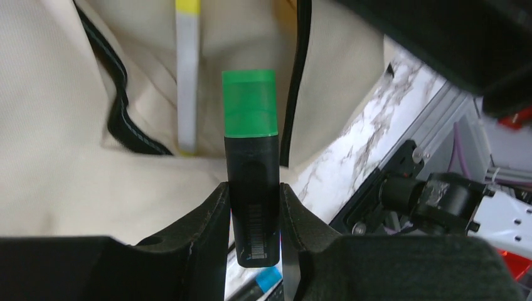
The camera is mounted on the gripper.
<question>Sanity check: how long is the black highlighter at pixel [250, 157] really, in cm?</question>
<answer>approximately 9.5 cm</answer>
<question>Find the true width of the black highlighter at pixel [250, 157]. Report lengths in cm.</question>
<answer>approximately 2.5 cm</answer>
